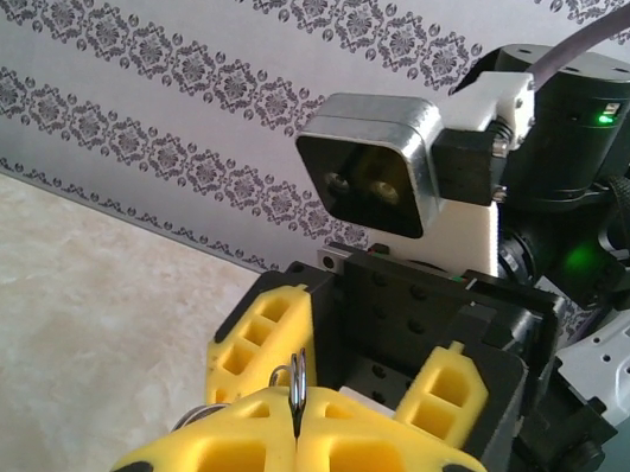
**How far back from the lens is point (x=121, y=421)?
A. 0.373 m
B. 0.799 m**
A

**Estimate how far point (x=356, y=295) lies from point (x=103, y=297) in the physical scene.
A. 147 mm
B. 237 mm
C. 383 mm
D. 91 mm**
C

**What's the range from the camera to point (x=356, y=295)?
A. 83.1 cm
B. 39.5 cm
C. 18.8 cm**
C

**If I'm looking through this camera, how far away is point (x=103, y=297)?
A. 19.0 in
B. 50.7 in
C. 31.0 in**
A

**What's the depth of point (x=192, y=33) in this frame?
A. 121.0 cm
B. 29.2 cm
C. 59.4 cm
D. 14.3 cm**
C

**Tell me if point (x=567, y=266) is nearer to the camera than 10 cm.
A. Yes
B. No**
B

